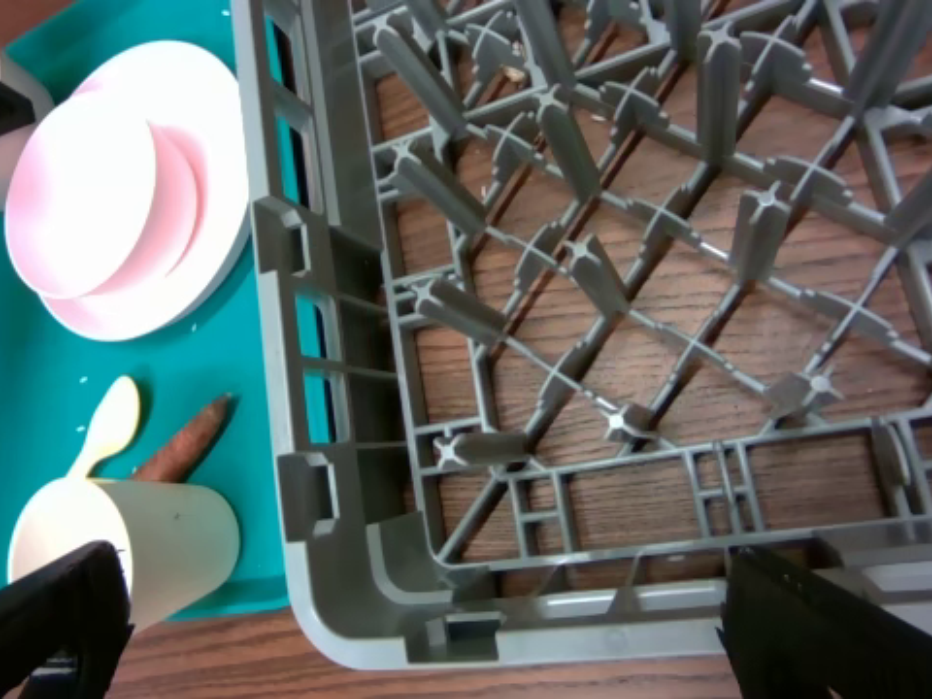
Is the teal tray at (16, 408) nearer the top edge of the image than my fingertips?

Yes.

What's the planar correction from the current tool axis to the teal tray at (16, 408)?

Left: 27.9 cm, down: 14.4 cm.

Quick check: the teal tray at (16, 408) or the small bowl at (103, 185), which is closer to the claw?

The small bowl.

